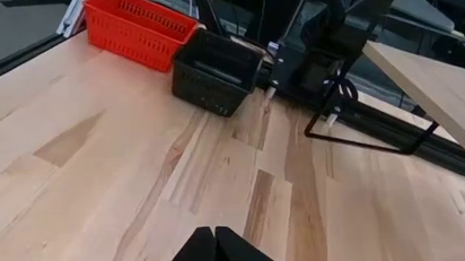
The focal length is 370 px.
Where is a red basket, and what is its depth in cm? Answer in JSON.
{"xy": [136, 27], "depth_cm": 51.0}
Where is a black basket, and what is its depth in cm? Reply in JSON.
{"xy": [216, 64], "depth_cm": 58.6}
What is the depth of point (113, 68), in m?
0.511
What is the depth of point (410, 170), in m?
0.558
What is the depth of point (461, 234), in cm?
46.8
